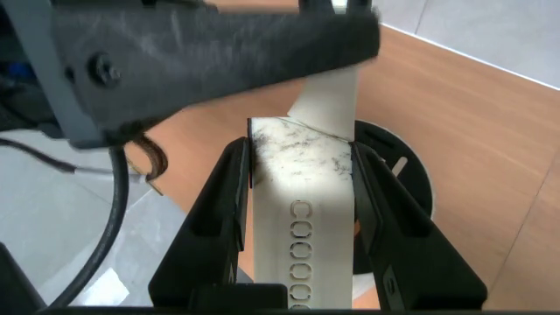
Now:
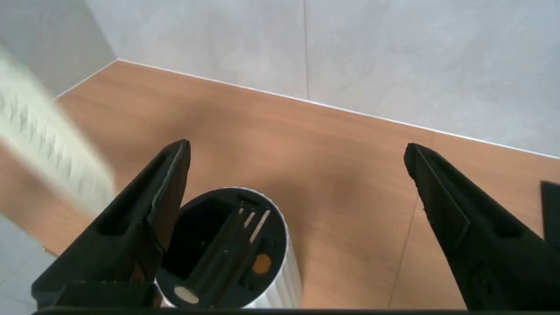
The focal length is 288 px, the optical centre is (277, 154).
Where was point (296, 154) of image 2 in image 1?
[391, 96]
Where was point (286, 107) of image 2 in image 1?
[384, 39]
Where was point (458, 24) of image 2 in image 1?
out of view
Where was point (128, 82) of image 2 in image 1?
out of view
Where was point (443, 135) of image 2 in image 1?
out of view
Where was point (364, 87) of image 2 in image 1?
[501, 26]
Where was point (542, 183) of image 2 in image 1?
out of view
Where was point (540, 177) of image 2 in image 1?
out of view
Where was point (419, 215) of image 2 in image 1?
[541, 197]
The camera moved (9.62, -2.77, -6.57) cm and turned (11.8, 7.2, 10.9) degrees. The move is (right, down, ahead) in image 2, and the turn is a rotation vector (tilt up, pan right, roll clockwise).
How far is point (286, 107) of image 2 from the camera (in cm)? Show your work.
Match in image 1: (384, 39)
Lens distortion: small
With the camera's turn undone = (384, 39) rotated by (-11.8, -7.2, -10.9) degrees = (324, 93)
Disparity in x = 324 - 286 = 38 px
Pixels from centre = 324 - 277 = 47 px
Depth = (focal length * move right - pixels from centre * move ahead) / disparity = (288 * 9.62 - 47 * (-6.57)) / 38 = (2770.56 - (-308.79)) / 38 = 3079.35 / 38 = 81.0 cm
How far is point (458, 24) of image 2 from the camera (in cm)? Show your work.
Match in image 1: out of view, so can't triangulate
Depth ≈ 50.8 cm
